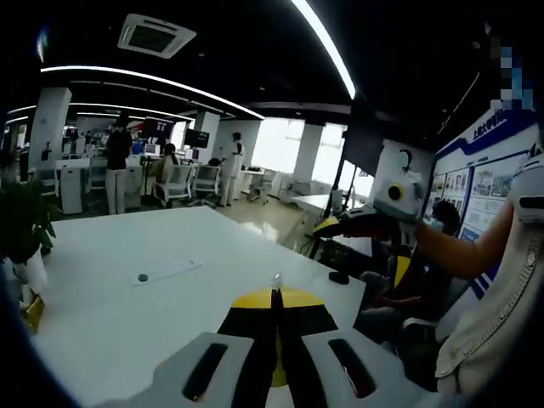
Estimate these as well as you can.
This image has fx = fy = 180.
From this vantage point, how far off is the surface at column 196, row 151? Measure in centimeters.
360.8 centimeters or so.
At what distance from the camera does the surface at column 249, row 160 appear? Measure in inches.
The surface at column 249, row 160 sits about 239.6 inches away.
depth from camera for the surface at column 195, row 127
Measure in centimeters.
Somewhere near 594.9 centimeters.
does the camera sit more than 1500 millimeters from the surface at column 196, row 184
Yes.
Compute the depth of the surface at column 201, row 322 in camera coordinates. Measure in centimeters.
Depth: 37.9 centimeters.
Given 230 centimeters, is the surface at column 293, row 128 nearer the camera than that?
No.
